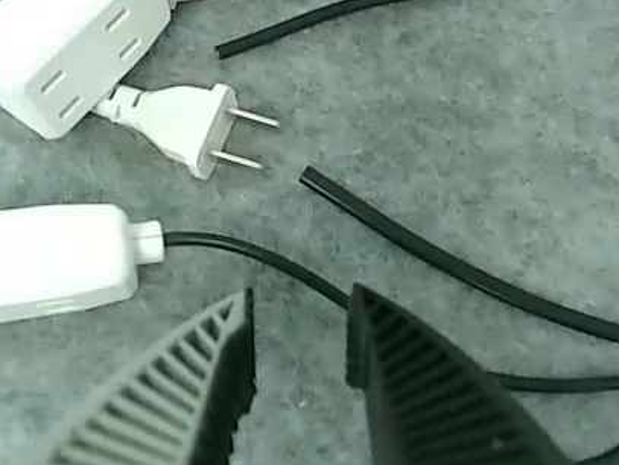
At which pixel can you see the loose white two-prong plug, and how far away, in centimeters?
(184, 123), 18.0 centimeters

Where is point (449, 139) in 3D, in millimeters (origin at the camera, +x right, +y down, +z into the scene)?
(41, -27, 199)

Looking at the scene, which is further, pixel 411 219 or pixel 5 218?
pixel 411 219

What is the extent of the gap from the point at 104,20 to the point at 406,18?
9.1 centimetres

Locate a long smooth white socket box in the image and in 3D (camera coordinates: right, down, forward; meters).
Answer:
(11,268), at (-0.065, 0.008, 0.152)

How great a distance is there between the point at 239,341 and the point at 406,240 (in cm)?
8.3

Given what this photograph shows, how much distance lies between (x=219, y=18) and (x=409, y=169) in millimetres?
72

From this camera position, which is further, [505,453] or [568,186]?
[568,186]

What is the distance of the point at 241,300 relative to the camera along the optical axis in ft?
0.403

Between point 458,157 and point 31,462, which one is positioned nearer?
point 31,462

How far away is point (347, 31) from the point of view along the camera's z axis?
0.205m

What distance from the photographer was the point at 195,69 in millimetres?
198

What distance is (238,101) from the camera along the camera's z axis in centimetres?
19.7

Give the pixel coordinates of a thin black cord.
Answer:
(254,254)

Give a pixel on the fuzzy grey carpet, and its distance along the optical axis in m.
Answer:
(481, 163), 0.198 m

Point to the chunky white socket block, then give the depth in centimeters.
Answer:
(72, 26), 16.3 centimeters

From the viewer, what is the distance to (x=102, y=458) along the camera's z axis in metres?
0.088

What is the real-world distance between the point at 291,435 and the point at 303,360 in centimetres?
1.8

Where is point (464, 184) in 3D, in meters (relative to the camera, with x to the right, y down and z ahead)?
(0.045, -0.014, 0.196)

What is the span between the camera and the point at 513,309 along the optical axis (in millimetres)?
188

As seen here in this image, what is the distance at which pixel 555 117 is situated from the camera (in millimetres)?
204

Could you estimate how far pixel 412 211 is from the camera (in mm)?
193
